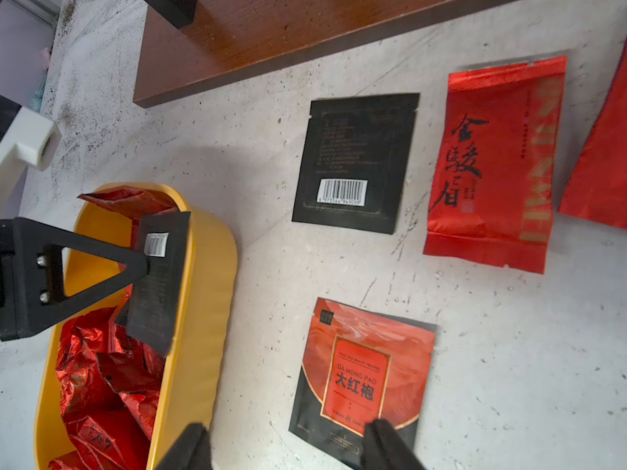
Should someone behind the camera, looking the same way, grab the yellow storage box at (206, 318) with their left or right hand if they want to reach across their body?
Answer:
right
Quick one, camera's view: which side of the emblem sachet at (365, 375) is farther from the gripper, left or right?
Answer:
right
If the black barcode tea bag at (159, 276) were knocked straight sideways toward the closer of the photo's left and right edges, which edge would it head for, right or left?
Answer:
left
